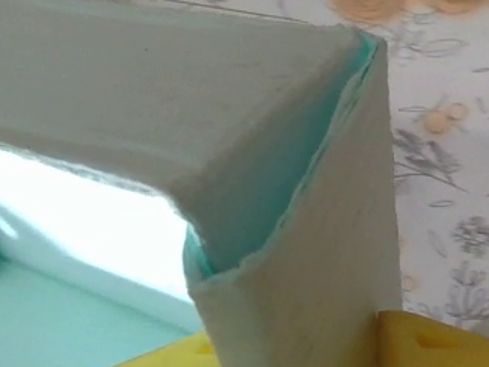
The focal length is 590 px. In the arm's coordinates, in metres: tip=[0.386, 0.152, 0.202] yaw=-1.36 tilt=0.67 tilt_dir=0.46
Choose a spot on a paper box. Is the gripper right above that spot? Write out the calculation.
Paper box: at (248, 120)
Spot straight below the gripper: (325, 343)
Error right in the image ≈ -0.002 m
Error up in the image ≈ 0.029 m
Image right, in the arm's axes = (cos(yaw), sin(yaw)) = (cos(-1.36), sin(-1.36)) = (0.209, -0.978)
Image up, in the arm's axes = (-sin(yaw), cos(yaw)) = (0.978, 0.209)
Move = error right · image right + error up · image up = -0.002 · (0.209, -0.978) + 0.029 · (0.978, 0.209) = (0.028, 0.008) m
Goal = tip + move = (0.386, 0.152) + (0.028, 0.008) = (0.414, 0.160) m
Length of the move = √(0.028² + 0.008²) = 0.029 m
Lined up (within 0.02 m)? 0.029 ≥ 0.02, so no
